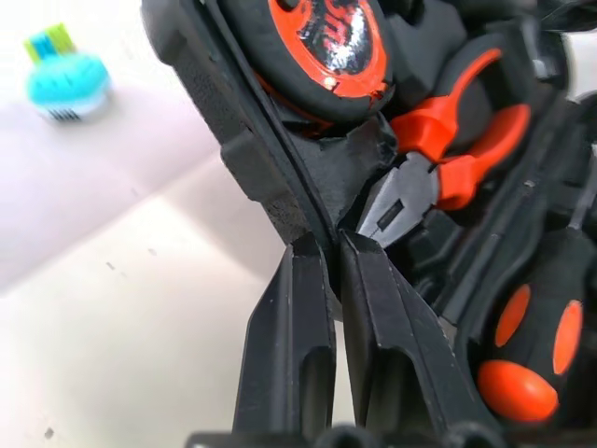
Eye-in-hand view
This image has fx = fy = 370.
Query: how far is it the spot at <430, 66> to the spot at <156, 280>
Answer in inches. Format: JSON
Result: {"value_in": 5.7}
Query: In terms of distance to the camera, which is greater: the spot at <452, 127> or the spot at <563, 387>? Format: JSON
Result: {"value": "spot at <452, 127>"}
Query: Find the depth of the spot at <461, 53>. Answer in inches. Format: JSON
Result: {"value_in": 5.7}
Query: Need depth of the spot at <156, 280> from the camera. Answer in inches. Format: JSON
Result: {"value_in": 6.5}
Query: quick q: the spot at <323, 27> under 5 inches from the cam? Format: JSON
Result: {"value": true}
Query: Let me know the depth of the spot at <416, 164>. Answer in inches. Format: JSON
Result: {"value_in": 5.1}
